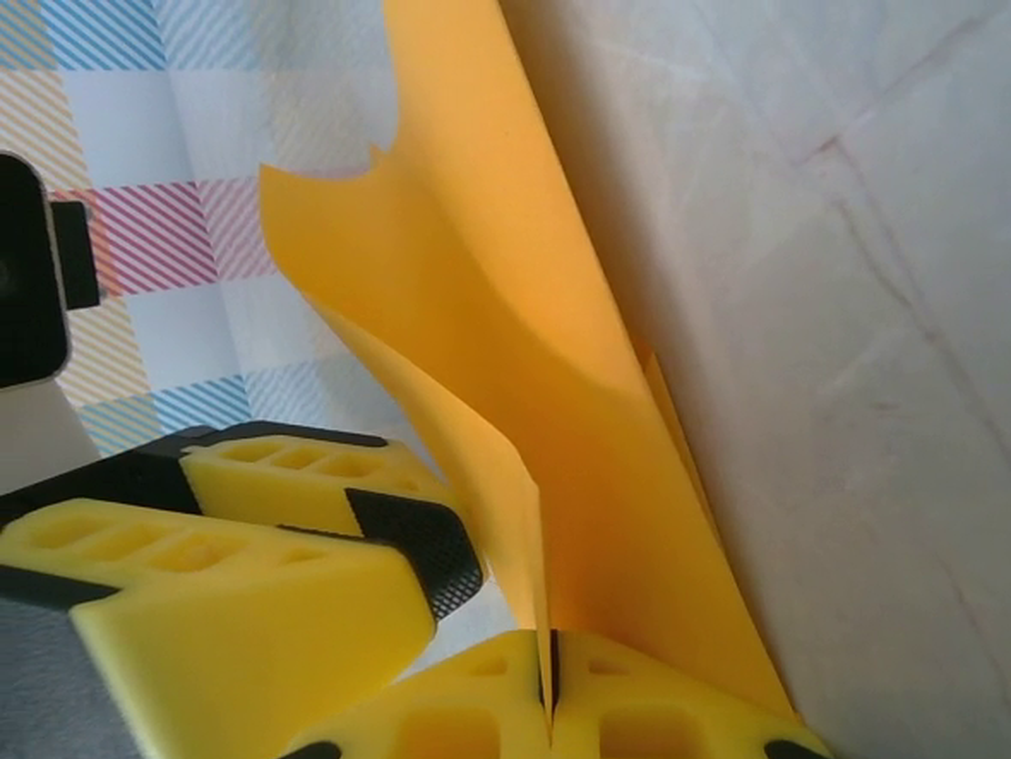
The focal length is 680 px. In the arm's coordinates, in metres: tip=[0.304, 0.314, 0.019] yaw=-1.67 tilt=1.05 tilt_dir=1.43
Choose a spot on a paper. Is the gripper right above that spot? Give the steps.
Paper: pixel (497, 326)
Where the gripper would land: (610, 641)
Offset right in the image ≈ -0.021 m
Offset up in the image ≈ 0.042 m
Image right, in the arm's axes = (cos(yaw), sin(yaw)) = (cos(-1.67), sin(-1.67)) = (-0.099, -0.995)
Image up, in the arm's axes = (-sin(yaw), cos(yaw)) = (0.995, -0.099)
Move = offset right · image right + offset up · image up = -0.021 · (-0.099, -0.995) + 0.042 · (0.995, -0.099) = (0.044, 0.017) m
Goal = tip + move = (0.304, 0.314) + (0.044, 0.017) = (0.348, 0.331) m
Distance to move = √(0.044² + 0.017²) = 0.047 m
Lined up (within 0.02 m)? 0.047 ≥ 0.02, so no
